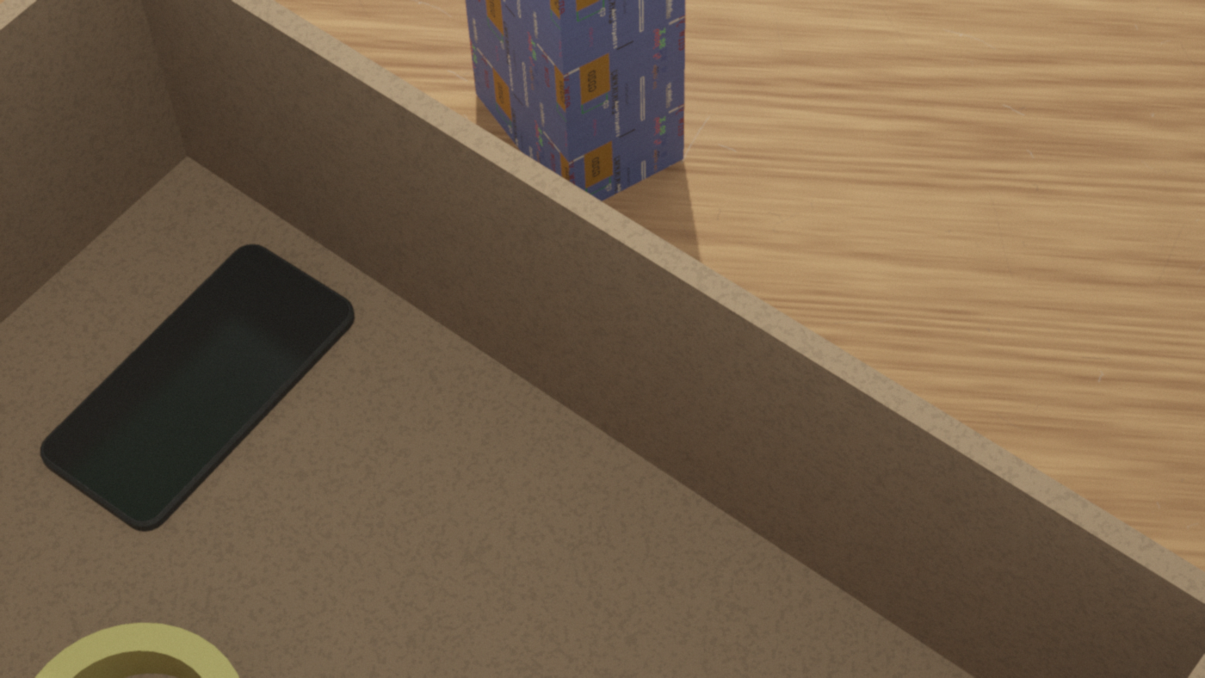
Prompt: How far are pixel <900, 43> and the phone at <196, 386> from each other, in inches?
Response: 16.6

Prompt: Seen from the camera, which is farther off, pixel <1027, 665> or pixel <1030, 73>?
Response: pixel <1030, 73>

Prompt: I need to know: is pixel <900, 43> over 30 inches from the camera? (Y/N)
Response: Y

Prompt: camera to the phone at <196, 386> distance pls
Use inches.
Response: 41.2

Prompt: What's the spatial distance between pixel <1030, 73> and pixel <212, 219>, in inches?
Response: 17.4

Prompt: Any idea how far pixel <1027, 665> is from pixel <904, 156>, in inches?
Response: 12.4

